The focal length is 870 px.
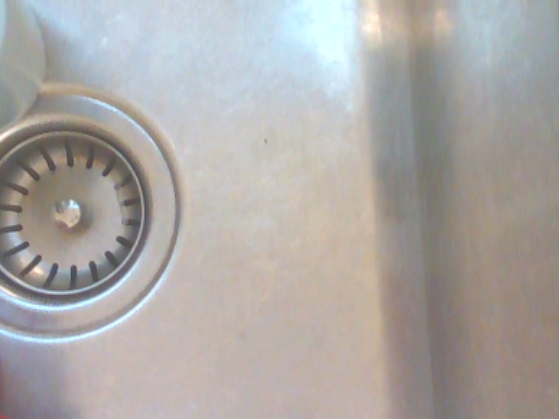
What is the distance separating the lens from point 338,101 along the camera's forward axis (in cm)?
39.6

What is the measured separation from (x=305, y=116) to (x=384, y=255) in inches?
2.84

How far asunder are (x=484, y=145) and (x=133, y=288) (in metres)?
0.185

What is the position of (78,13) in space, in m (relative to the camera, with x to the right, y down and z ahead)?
(-0.093, -0.091, 0.402)

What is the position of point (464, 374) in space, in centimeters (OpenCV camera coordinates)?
(7.2, 6.4, 34.5)

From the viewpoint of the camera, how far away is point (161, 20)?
400 millimetres

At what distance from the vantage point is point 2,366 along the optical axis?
0.399m

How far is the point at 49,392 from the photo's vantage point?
398 millimetres

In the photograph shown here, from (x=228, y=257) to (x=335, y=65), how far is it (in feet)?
0.328

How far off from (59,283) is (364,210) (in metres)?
0.147

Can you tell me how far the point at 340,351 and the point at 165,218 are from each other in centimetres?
9.9

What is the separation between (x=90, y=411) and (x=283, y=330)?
0.094 meters

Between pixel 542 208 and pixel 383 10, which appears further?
pixel 383 10

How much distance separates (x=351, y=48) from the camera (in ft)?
1.298

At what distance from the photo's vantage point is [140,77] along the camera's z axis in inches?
15.79

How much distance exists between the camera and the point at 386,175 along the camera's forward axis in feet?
1.283

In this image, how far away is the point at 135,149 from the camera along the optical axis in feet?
1.330

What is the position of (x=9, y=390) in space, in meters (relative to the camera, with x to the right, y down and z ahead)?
(-0.121, 0.081, 0.398)

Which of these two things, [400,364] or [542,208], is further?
[400,364]

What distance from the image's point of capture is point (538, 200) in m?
0.241
